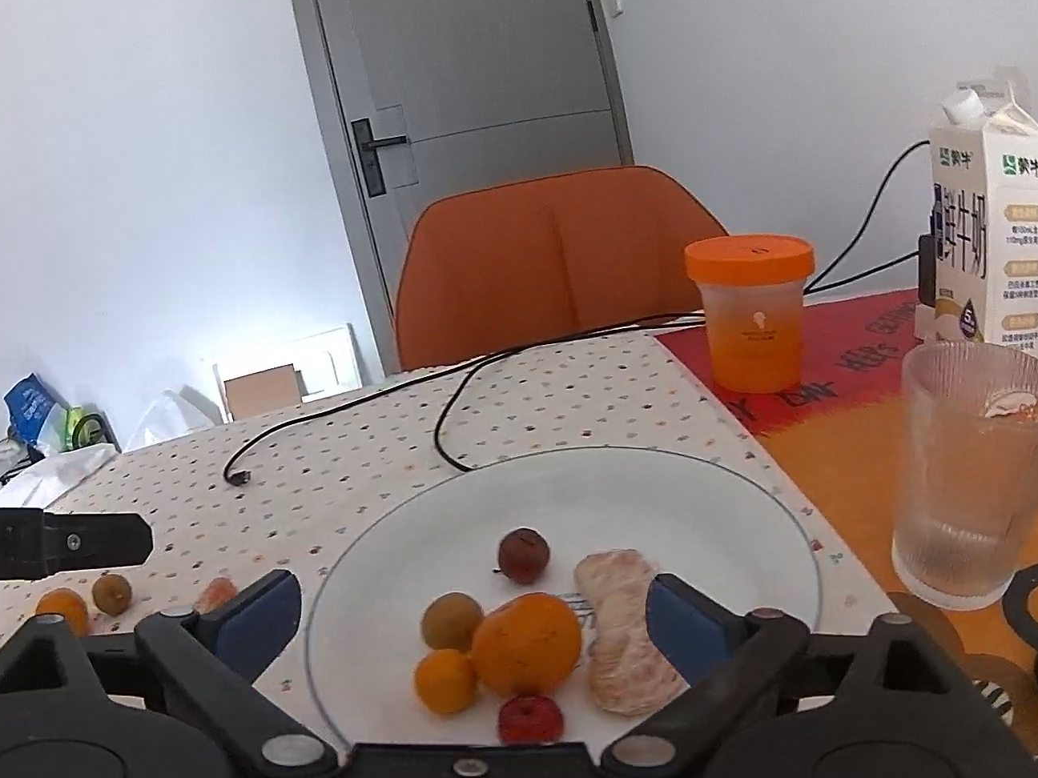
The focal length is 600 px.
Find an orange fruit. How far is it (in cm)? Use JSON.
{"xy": [526, 646], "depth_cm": 20.7}
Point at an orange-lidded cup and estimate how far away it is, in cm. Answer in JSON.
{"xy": [749, 281], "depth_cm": 37.8}
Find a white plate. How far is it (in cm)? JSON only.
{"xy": [709, 527], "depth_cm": 26.2}
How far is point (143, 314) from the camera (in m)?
1.71
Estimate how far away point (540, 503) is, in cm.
31.4
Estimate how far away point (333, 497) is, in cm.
41.2
